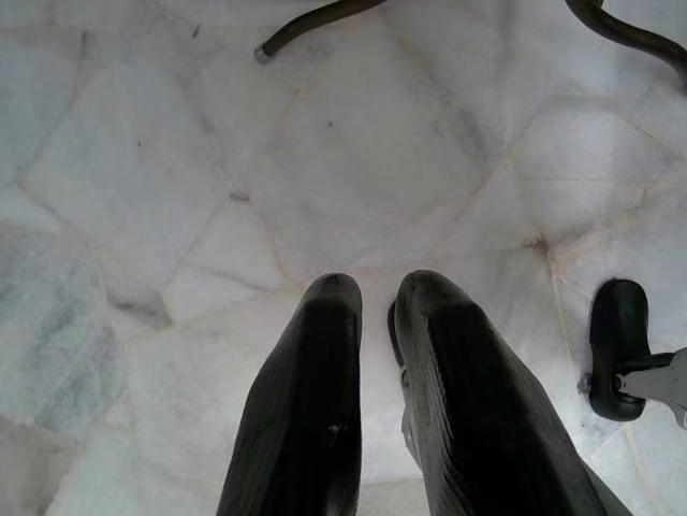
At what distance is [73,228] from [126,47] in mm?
320

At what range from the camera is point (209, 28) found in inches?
27.96

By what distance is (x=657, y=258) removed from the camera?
0.624 m

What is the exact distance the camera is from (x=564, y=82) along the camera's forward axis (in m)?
0.645

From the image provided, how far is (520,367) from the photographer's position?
2.72 inches

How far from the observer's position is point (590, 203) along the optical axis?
2.084 ft

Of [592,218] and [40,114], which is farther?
[40,114]

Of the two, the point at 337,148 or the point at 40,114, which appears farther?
the point at 40,114

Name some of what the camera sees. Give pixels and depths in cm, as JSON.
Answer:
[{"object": "floor", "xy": [161, 161], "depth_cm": 71.4}]

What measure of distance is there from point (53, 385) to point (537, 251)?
805 mm

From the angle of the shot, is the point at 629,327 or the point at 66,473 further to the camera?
the point at 66,473

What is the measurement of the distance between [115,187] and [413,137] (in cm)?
49.3

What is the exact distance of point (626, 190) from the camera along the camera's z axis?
632 mm

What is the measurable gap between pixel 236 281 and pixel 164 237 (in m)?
0.141

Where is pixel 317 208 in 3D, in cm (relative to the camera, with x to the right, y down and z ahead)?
(-4.5, -7.7, 67.8)

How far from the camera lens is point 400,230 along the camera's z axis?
66.2 centimetres

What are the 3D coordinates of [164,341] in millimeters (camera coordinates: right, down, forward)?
(-292, 134, 704)

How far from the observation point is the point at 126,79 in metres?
0.738
